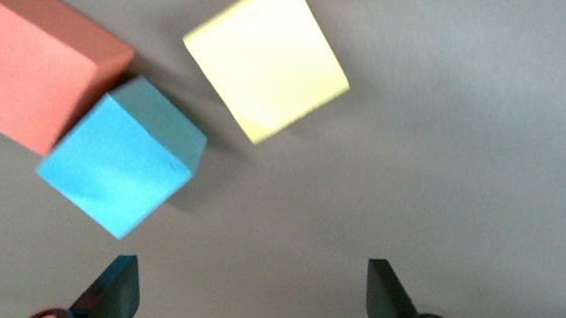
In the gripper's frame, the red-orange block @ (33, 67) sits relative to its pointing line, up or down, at 91 mm up.
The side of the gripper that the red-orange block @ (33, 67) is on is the left.
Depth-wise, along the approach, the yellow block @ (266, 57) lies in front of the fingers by 35 mm.
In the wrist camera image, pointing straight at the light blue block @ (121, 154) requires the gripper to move up.
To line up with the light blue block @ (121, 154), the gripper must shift left.
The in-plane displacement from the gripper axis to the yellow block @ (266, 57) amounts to 5 mm to the right and 96 mm up.
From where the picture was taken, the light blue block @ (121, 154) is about 205 mm away.
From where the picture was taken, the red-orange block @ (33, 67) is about 188 mm away.
